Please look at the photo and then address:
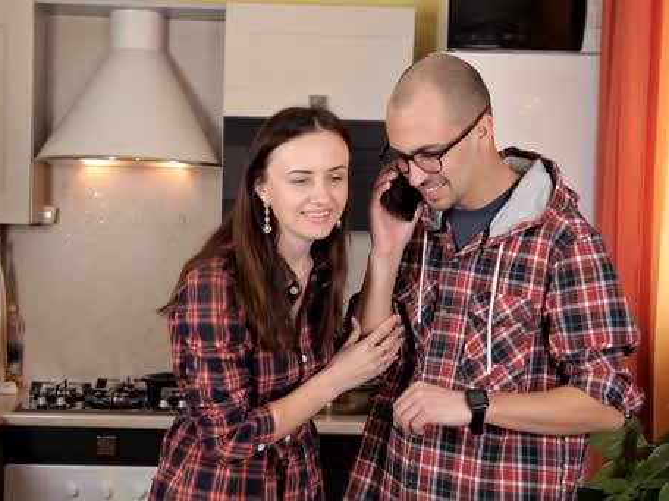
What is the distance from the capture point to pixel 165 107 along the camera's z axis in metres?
3.60

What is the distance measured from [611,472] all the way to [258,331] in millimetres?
928

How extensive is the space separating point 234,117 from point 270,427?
6.48 ft

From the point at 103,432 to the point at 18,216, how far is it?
81 cm

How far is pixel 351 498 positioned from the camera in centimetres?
191

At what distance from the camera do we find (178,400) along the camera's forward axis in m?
3.55

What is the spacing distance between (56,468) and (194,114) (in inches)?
50.7

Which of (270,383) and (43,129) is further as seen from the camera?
(43,129)

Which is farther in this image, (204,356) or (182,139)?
(182,139)

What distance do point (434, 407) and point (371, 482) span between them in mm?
359

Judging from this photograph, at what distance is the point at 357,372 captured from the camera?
176 cm

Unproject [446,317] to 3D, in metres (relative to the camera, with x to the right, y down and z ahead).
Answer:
(0.19, 0.11, 1.78)

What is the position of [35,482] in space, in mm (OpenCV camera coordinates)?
(-947, 738, 3355)

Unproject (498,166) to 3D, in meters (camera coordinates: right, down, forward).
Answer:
(0.27, -0.14, 1.79)

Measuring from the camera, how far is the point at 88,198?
396cm

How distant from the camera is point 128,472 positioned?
3.38 metres

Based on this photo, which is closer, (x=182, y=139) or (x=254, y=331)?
(x=254, y=331)

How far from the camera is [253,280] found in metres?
1.77

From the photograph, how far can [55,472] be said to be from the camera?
3.36 m

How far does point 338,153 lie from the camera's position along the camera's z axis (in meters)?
1.78

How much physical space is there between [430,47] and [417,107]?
229 cm
